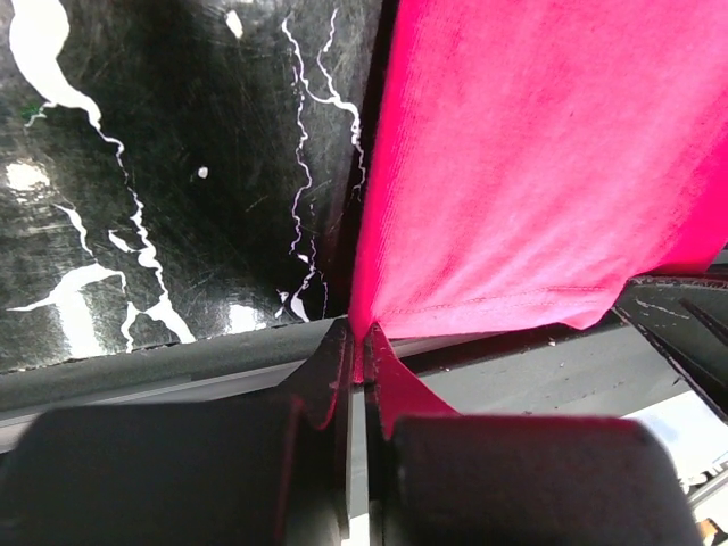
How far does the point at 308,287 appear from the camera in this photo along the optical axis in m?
0.129

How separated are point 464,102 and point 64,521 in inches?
4.20

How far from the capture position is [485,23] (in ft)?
0.318

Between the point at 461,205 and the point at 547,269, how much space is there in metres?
0.051

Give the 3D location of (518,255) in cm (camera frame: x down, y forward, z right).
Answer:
(-0.7, 14.4, 5.0)

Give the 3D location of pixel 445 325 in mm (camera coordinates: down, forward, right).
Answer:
(17, 152, 27)

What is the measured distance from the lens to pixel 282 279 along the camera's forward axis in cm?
12.3

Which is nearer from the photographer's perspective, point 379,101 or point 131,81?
point 131,81

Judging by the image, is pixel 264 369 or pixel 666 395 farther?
pixel 666 395

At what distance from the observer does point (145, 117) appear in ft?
0.274

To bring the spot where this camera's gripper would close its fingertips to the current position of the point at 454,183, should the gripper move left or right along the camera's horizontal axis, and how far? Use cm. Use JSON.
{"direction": "right", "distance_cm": 2.6}

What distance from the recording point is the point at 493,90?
0.353 ft

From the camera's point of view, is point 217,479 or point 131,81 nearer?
point 217,479

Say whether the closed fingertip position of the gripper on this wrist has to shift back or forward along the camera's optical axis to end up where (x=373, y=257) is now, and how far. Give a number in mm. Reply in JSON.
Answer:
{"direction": "back", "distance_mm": 26}

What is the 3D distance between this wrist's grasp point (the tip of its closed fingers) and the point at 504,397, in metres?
0.118

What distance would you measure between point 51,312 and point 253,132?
2.46 inches

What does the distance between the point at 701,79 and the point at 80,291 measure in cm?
17.8

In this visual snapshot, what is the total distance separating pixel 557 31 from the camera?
4.11 inches

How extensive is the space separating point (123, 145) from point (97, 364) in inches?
2.47

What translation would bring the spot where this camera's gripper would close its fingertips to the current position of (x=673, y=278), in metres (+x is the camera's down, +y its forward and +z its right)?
(-0.019, 0.037, 0.133)

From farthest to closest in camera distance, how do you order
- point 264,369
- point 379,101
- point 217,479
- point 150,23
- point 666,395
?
point 666,395 > point 264,369 > point 379,101 > point 150,23 > point 217,479

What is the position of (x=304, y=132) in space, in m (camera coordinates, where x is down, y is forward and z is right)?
(-0.032, 0.098, -0.014)

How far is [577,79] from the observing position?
11.4cm

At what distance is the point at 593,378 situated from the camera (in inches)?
10.46

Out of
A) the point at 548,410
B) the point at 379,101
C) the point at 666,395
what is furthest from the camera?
the point at 666,395

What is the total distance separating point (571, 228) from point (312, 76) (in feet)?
0.328

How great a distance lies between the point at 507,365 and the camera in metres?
0.210
